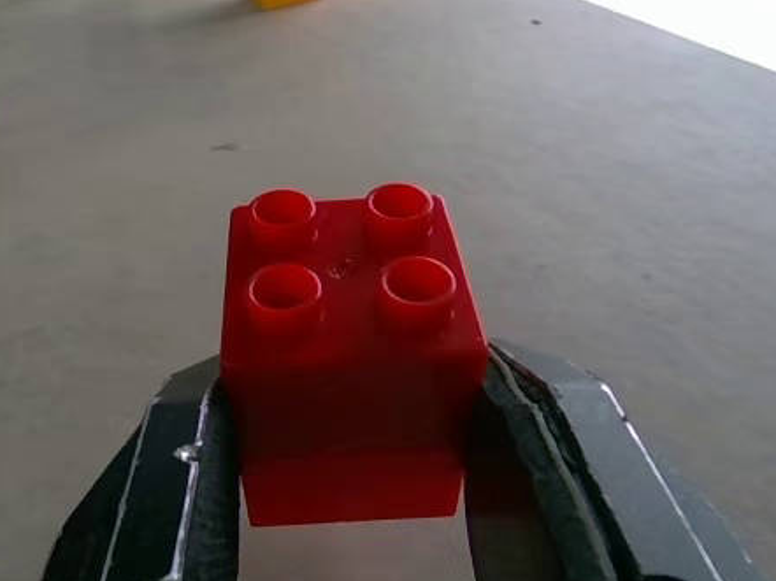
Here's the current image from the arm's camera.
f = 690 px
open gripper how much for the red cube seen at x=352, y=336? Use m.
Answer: I'd say 0.030 m.
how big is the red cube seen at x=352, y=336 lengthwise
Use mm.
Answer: 44 mm end to end.
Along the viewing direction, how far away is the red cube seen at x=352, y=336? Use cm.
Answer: 8.0 cm.
